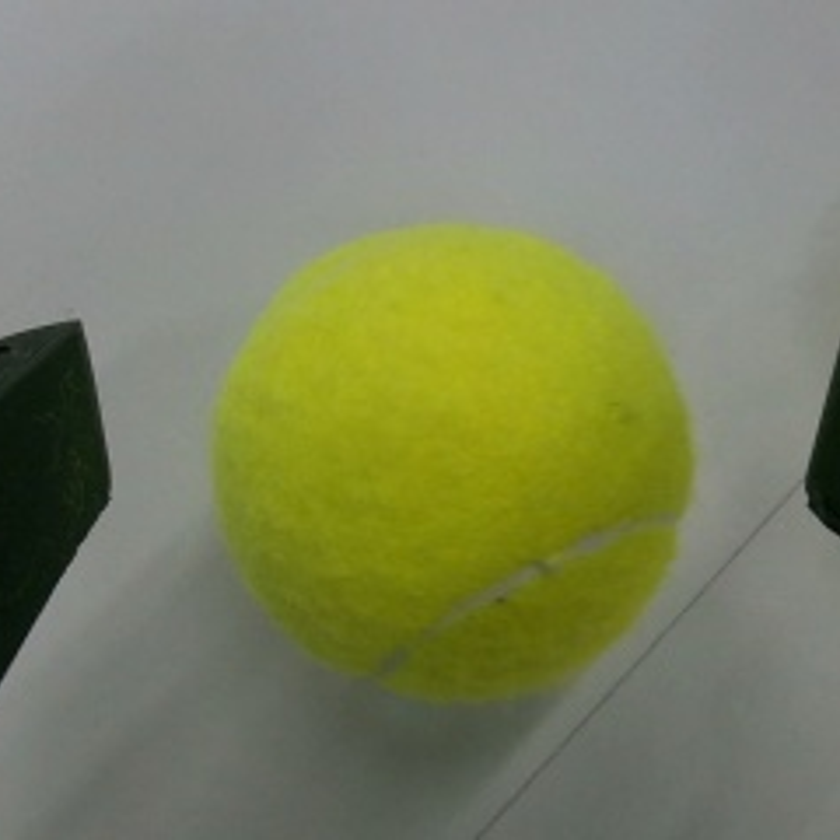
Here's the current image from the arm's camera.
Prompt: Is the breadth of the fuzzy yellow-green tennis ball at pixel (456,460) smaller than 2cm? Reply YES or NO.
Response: NO.

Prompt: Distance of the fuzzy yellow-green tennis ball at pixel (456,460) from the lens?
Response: 8cm.

